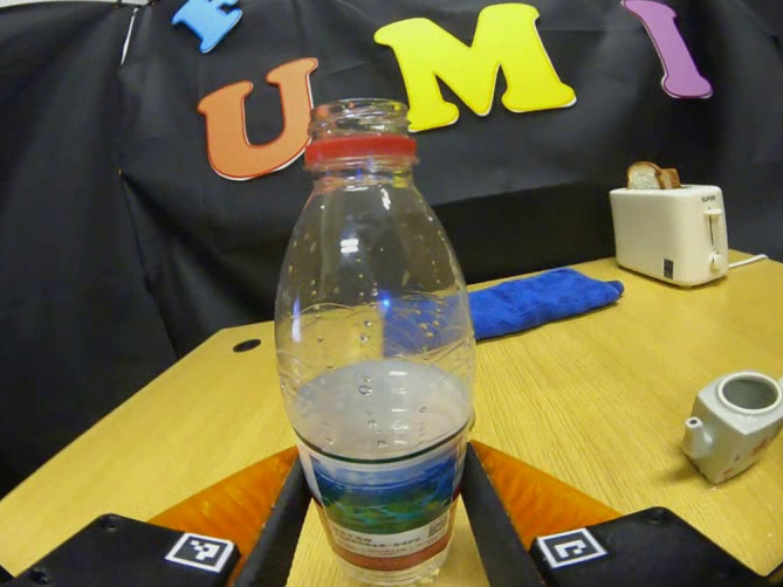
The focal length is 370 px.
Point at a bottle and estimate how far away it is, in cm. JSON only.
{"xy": [373, 336], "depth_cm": 9.2}
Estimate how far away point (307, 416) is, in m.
0.10
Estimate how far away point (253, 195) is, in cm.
66.7
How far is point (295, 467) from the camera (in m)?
0.12
